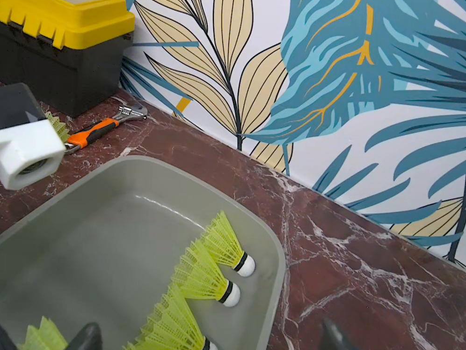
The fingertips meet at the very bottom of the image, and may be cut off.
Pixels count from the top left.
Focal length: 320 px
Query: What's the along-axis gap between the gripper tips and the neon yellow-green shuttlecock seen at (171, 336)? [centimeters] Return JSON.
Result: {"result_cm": 13.3}
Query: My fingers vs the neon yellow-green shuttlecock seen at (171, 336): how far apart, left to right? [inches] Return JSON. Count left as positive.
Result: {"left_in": 1.5}
